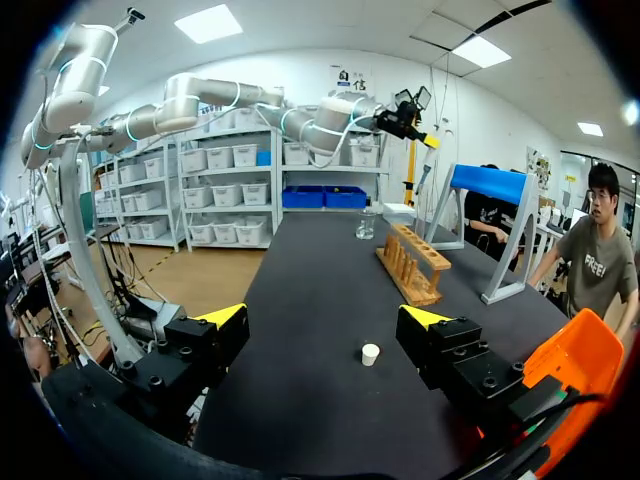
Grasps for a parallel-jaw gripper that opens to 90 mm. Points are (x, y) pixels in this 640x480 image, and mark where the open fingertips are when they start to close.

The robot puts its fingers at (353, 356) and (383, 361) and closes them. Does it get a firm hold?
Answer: Yes

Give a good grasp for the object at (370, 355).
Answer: [[352, 356], [383, 361]]

